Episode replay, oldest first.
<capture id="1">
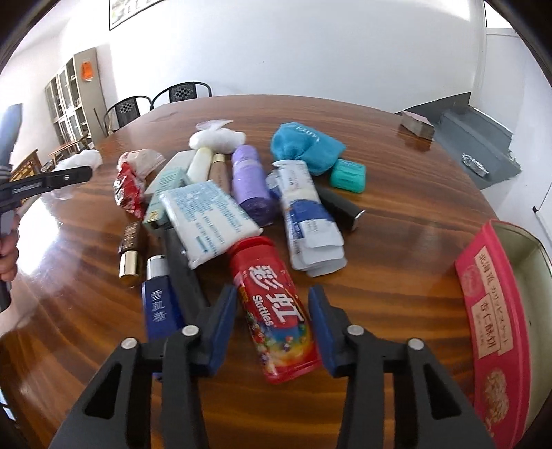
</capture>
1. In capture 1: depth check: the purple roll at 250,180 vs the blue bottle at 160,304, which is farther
the purple roll
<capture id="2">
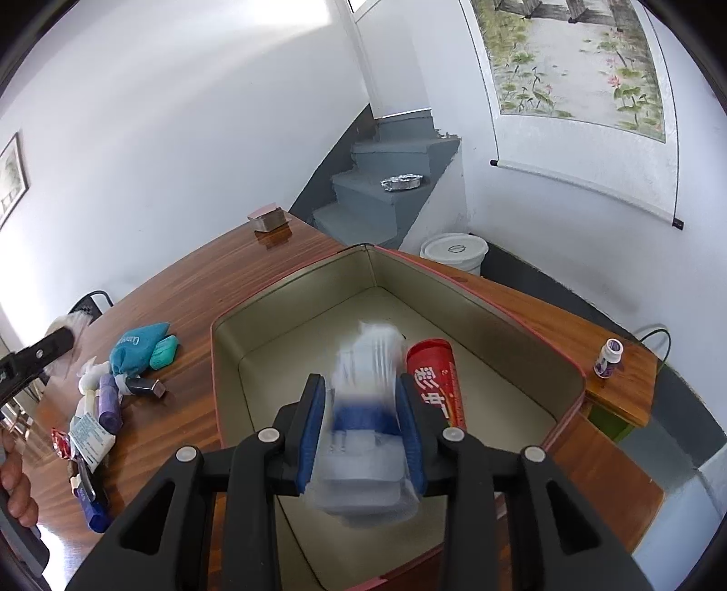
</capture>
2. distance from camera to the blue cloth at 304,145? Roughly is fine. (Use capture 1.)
20 cm
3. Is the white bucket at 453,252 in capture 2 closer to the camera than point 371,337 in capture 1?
no
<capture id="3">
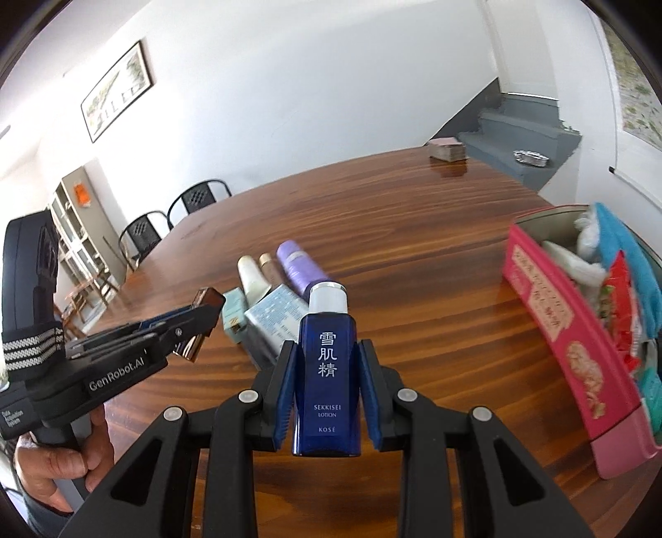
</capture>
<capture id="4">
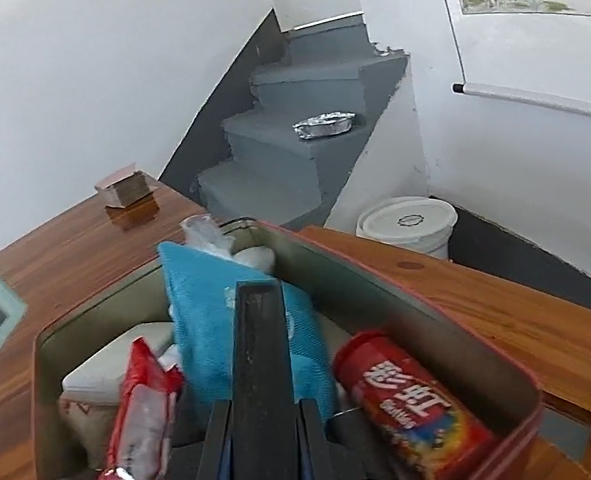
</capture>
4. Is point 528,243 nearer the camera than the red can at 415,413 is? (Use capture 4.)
no
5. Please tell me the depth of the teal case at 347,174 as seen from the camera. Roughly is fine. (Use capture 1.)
22 cm
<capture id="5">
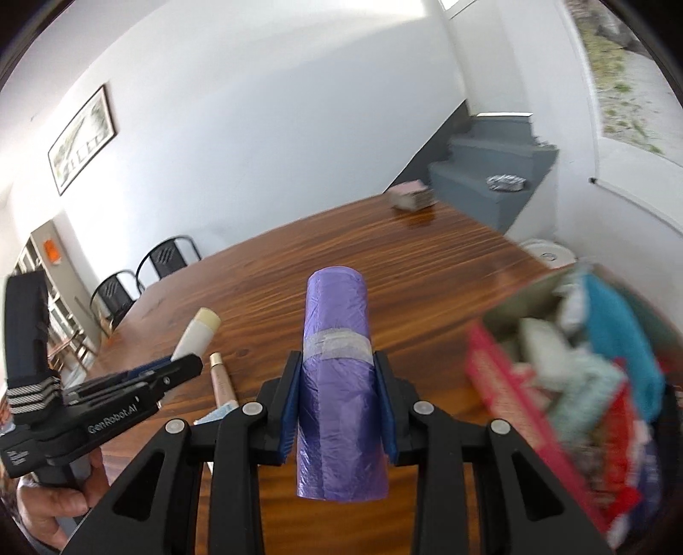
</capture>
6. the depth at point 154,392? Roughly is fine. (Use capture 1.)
9 cm
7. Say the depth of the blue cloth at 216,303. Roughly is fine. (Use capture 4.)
19 cm
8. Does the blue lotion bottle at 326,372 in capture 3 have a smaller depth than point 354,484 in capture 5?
no
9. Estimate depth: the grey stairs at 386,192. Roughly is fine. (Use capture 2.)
123 cm
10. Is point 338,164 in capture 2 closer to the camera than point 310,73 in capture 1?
no
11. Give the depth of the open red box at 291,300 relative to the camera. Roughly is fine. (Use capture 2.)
28 cm
